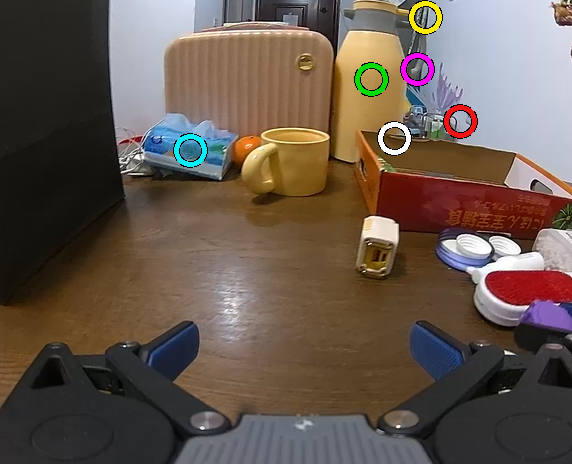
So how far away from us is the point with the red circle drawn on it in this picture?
187.4 cm
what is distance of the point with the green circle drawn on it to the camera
51.8 cm
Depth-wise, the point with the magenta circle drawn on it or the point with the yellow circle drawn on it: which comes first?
The point with the magenta circle drawn on it
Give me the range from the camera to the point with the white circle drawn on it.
53.2 cm
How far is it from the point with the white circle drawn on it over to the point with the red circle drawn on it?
174.0 cm
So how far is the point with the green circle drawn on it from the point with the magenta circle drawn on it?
10.9 cm
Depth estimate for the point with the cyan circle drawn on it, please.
47.4 cm
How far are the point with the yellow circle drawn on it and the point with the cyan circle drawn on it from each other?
301.4 cm
